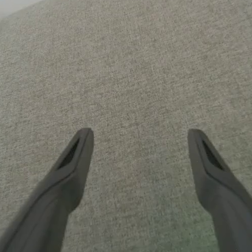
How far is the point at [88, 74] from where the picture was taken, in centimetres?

17.3 centimetres.

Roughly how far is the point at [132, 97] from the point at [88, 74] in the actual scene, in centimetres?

4.2 centimetres.

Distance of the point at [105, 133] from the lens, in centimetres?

14.4 centimetres.

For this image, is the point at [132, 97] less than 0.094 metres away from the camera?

No.

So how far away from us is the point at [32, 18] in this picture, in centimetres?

24.8 centimetres.

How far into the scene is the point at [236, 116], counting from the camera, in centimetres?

12.5 centimetres.

